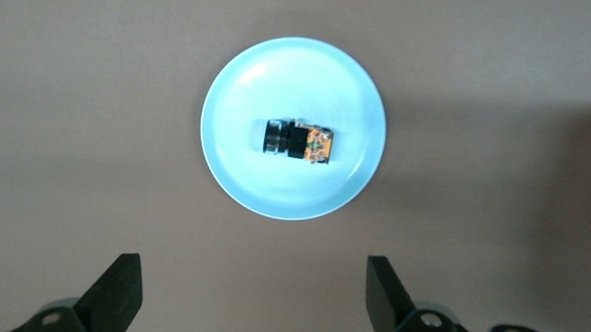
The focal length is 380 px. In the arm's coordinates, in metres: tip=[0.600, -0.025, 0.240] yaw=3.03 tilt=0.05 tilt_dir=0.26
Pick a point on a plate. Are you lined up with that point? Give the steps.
Plate: pixel (254, 97)
Where the gripper would land: (278, 166)
Gap right in the image ~ -0.024 m
Gap up in the image ~ 0.074 m
Image right, in the arm's axes = (cos(yaw), sin(yaw)) = (cos(3.03), sin(3.03)) = (-0.994, 0.111)
Image up, in the arm's axes = (-sin(yaw), cos(yaw)) = (-0.111, -0.994)
Move = gap right * image right + gap up * image up = -0.024 * (-0.994, 0.111) + 0.074 * (-0.111, -0.994) = (0.016, -0.076) m
Target = tip + move = (0.600, -0.025) + (0.016, -0.076) = (0.616, -0.101) m
Distance to move = sqrt(0.016**2 + (-0.076)**2) = 0.078 m
Lined up (within 0.02 m)? 0.078 >= 0.02, so no
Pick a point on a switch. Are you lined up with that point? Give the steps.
Switch: pixel (300, 141)
Where the gripper would land: (278, 166)
Gap right in the image ~ 0.023 m
Gap up in the image ~ 0.030 m
Image right, in the arm's axes = (cos(yaw), sin(yaw)) = (cos(3.03), sin(3.03)) = (-0.994, 0.111)
Image up, in the arm's axes = (-sin(yaw), cos(yaw)) = (-0.111, -0.994)
Move = gap right * image right + gap up * image up = 0.023 * (-0.994, 0.111) + 0.030 * (-0.111, -0.994) = (-0.026, -0.027) m
Target = tip + move = (0.600, -0.025) + (-0.026, -0.027) = (0.574, -0.052) m
Distance to move = sqrt((-0.026)**2 + (-0.027)**2) = 0.037 m
Lined up (within 0.02 m)? 0.037 >= 0.02, so no
